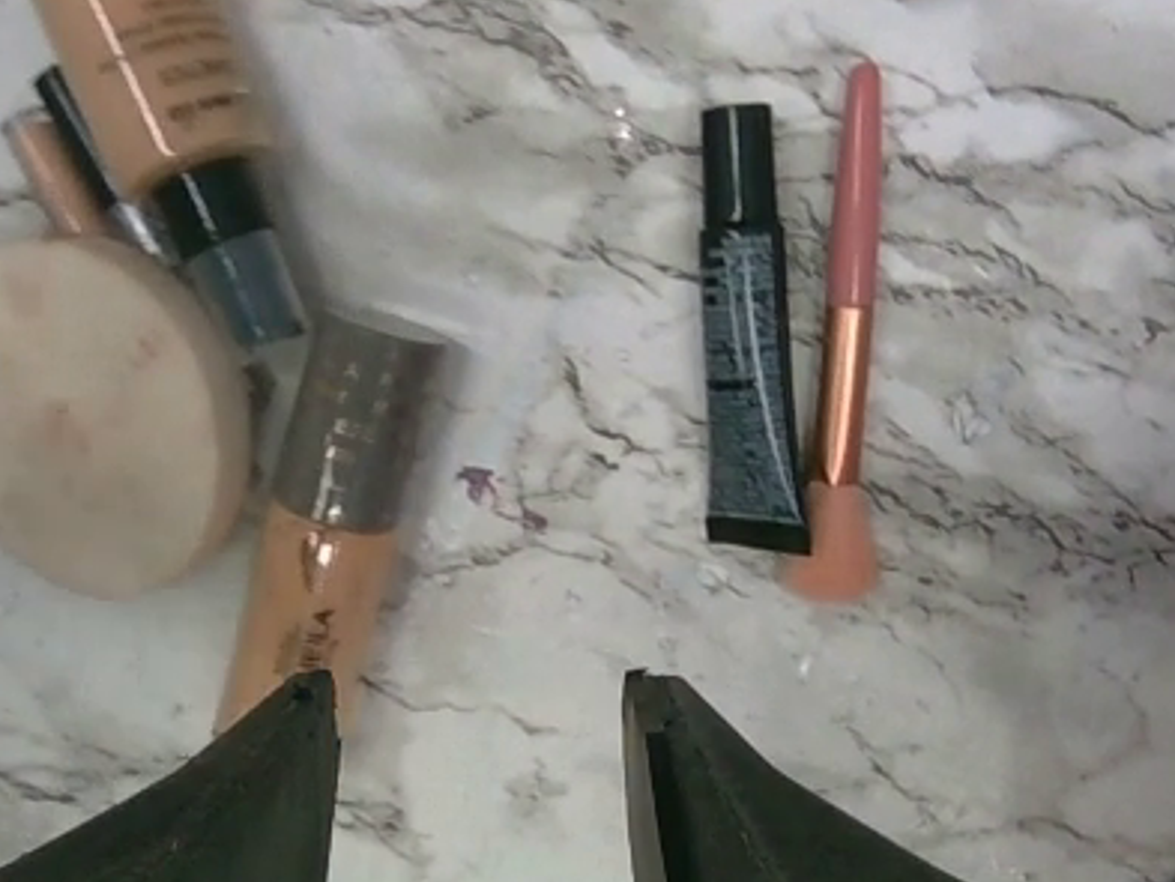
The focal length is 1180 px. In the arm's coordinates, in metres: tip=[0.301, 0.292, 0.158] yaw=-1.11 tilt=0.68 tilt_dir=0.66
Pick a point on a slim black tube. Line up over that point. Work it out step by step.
Slim black tube: at (751, 327)
Where the gripper would land: (605, 512)
Error right in the picture ≈ 0.034 m
Error up in the picture ≈ 0.044 m
Picture right, in the arm's axes = (cos(yaw), sin(yaw)) = (cos(-1.11), sin(-1.11)) = (0.445, -0.896)
Picture up, in the arm's axes = (-sin(yaw), cos(yaw)) = (0.896, 0.445)
Move = error right × picture right + error up × picture up = 0.034 × (0.445, -0.896) + 0.044 × (0.896, 0.445) = (0.055, -0.011) m
Target = tip + move = (0.301, 0.292) + (0.055, -0.011) = (0.356, 0.281) m
Length of the move = √(0.055² + (-0.011)²) = 0.056 m
Lined up before moving (within 0.02 m)? 0.056 ≥ 0.02, so no
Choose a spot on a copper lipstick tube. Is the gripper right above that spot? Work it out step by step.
Copper lipstick tube: at (330, 527)
Where the gripper would land: (605, 512)
Error right in the picture ≈ -0.060 m
Error up in the picture ≈ 0.001 m
Picture right, in the arm's axes = (cos(yaw), sin(yaw)) = (cos(-1.11), sin(-1.11)) = (0.445, -0.896)
Picture up, in the arm's axes = (-sin(yaw), cos(yaw)) = (0.896, 0.445)
Move = error right × picture right + error up × picture up = -0.060 × (0.445, -0.896) + 0.001 × (0.896, 0.445) = (-0.026, 0.054) m
Target = tip + move = (0.301, 0.292) + (-0.026, 0.054) = (0.275, 0.346) m
Length of the move = √((-0.026)² + 0.054²) = 0.060 m
Lined up (within 0.02 m)? 0.060 ≥ 0.02, so no
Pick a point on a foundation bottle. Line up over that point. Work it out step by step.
Foundation bottle: at (159, 79)
Where the gripper would land: (605, 512)
Error right in the picture ≈ -0.089 m
Error up in the picture ≈ 0.098 m
Picture right, in the arm's axes = (cos(yaw), sin(yaw)) = (cos(-1.11), sin(-1.11)) = (0.445, -0.896)
Picture up, in the arm's axes = (-sin(yaw), cos(yaw)) = (0.896, 0.445)
Move = error right × picture right + error up × picture up = -0.089 × (0.445, -0.896) + 0.098 × (0.896, 0.445) = (0.048, 0.123) m
Target = tip + move = (0.301, 0.292) + (0.048, 0.123) = (0.349, 0.415) m
Length of the move = √(0.048² + 0.123²) = 0.132 m
Lined up before moving (within 0.02 m)? 0.132 ≥ 0.02, so no
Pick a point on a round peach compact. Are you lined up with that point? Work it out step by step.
Round peach compact: at (88, 411)
Where the gripper would land: (605, 512)
Error right in the picture ≈ -0.119 m
Error up in the picture ≈ 0.027 m
Picture right, in the arm's axes = (cos(yaw), sin(yaw)) = (cos(-1.11), sin(-1.11)) = (0.445, -0.896)
Picture up, in the arm's axes = (-sin(yaw), cos(yaw)) = (0.896, 0.445)
Move = error right × picture right + error up × picture up = -0.119 × (0.445, -0.896) + 0.027 × (0.896, 0.445) = (-0.029, 0.119) m
Target = tip + move = (0.301, 0.292) + (-0.029, 0.119) = (0.272, 0.411) m
Length of the move = √((-0.029)² + 0.119²) = 0.122 m
Lined up (within 0.02 m)? 0.122 ≥ 0.02, so no
